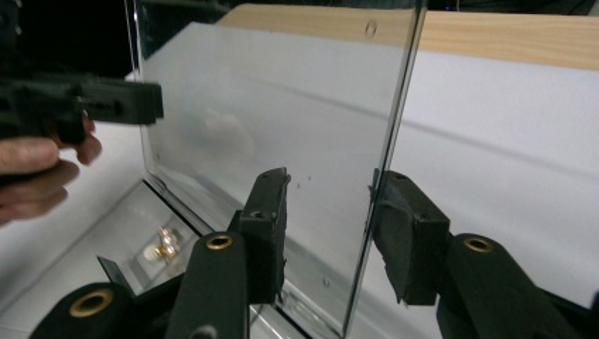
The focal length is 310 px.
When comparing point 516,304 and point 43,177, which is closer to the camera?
point 516,304

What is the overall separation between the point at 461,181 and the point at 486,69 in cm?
10.9

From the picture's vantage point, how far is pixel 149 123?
19.2cm

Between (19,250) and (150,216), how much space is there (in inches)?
6.22

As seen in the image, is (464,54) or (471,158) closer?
(471,158)

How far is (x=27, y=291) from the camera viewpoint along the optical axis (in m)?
0.261

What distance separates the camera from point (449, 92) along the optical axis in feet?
0.772

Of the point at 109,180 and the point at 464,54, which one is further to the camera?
the point at 109,180

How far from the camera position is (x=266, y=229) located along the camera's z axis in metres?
0.066

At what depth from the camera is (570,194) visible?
163mm

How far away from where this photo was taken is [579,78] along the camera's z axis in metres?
0.205

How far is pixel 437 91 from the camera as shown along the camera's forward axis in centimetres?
24.1

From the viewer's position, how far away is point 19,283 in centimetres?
27.2

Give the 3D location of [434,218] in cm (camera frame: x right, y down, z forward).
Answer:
(3.0, 1.1, 6.9)

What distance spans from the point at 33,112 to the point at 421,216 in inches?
8.09

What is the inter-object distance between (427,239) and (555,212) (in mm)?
141

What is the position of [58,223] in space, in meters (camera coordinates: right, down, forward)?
(-0.242, 0.055, 0.306)
